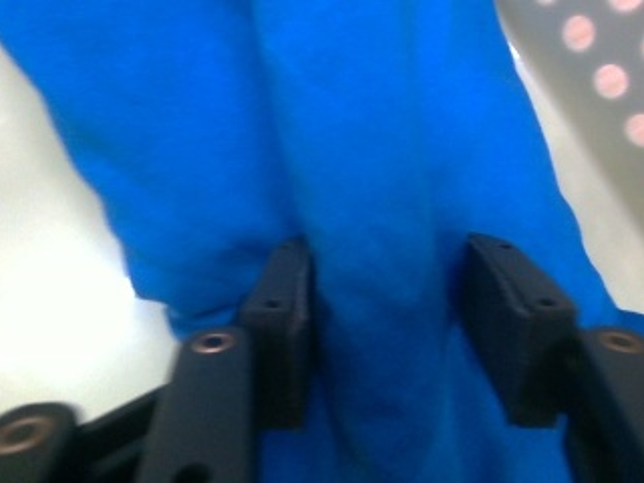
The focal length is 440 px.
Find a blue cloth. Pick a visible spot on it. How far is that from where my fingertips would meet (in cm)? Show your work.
Where the fingertips would meet: pixel (387, 270), depth: about 11.4 cm
Blue cloth: pixel (266, 121), depth: about 8.9 cm
Ahead = object depth - fingertip depth = 8.9 - 11.4 = -2.5 cm
Right of the fingertips: about -2.7 cm
Down from the fingertips: about -3.2 cm
Straight-line distance = sqrt(ahead^2 + right^2 + down^2) = sqrt((-2.5)^2 + (-2.7)^2 + (-3.2)^2) = 4.9 cm
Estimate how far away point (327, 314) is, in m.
0.083
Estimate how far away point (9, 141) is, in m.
0.107
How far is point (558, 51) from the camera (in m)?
0.121
